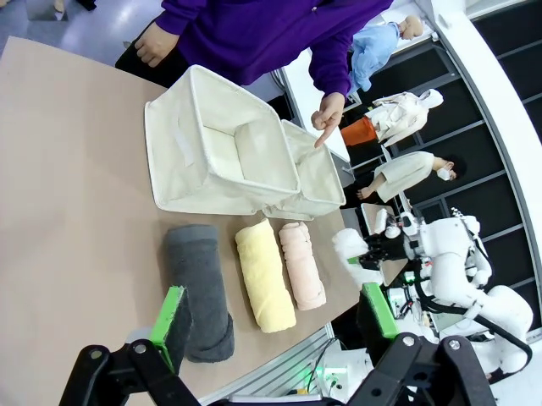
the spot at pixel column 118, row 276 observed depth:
38 cm.
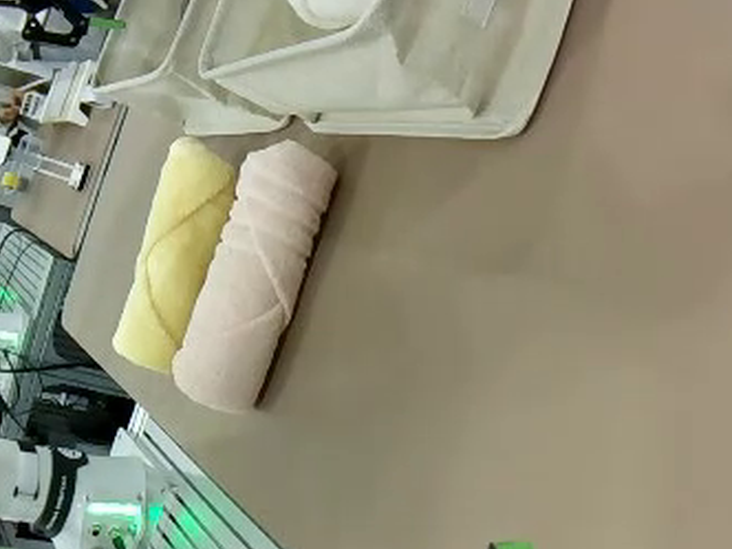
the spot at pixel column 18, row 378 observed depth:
197 cm.
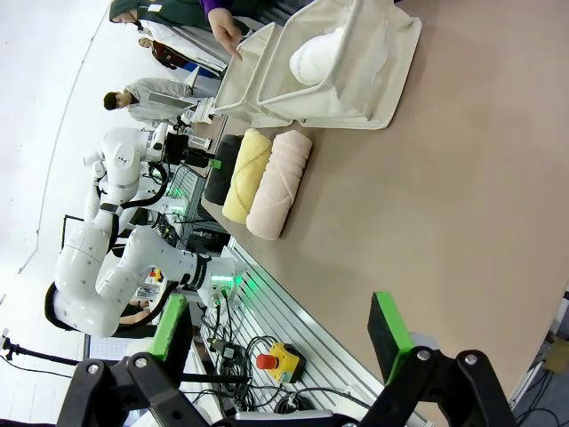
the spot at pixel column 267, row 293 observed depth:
94 cm.
